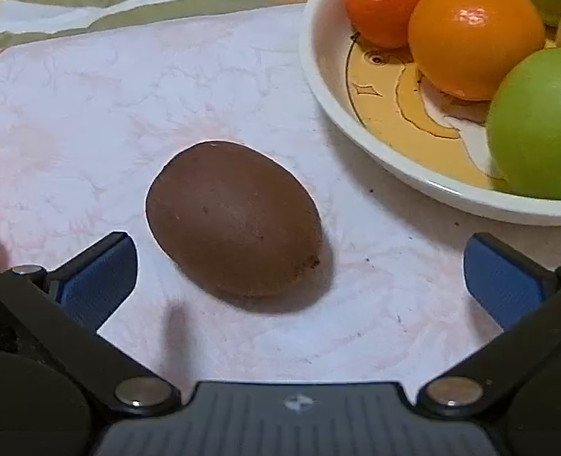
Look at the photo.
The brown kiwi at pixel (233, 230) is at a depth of 0.165m.
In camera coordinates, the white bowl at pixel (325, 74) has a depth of 0.203m.
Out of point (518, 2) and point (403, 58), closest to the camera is point (518, 2).
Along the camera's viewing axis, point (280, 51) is 0.258m out.
